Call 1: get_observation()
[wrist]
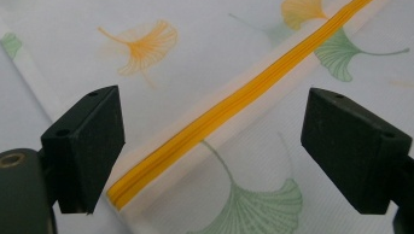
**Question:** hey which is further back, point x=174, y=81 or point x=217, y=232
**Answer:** Point x=174, y=81

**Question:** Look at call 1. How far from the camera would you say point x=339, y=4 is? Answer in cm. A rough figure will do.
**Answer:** Roughly 20 cm

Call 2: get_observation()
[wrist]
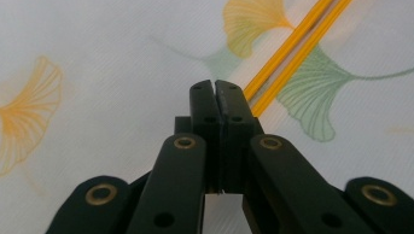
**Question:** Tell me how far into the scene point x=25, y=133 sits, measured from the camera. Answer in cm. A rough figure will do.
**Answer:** Roughly 12 cm

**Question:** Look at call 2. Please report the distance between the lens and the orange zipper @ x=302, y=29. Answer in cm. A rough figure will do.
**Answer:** Roughly 13 cm

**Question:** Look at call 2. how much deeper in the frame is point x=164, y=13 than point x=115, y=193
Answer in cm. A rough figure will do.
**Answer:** Roughly 7 cm

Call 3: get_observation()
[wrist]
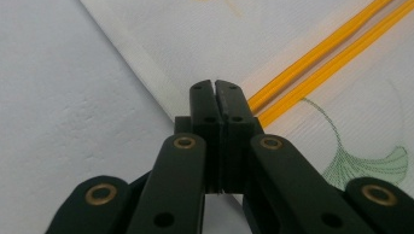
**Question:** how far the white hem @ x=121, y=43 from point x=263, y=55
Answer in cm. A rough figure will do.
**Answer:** Roughly 7 cm

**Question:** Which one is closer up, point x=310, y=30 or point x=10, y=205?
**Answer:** Point x=10, y=205

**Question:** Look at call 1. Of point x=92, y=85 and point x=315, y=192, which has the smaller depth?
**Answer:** Point x=315, y=192

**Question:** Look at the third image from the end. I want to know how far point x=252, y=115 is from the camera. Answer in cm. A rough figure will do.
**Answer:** Roughly 16 cm

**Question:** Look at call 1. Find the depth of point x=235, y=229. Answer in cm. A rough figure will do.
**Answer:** Roughly 13 cm

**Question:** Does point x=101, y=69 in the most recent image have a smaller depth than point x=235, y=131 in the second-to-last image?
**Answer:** No

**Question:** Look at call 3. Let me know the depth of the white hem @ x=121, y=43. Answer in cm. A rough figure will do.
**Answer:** Roughly 13 cm

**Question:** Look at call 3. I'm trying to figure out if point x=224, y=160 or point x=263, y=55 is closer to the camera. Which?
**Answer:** Point x=224, y=160

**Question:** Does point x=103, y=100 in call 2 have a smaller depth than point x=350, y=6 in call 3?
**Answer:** Yes

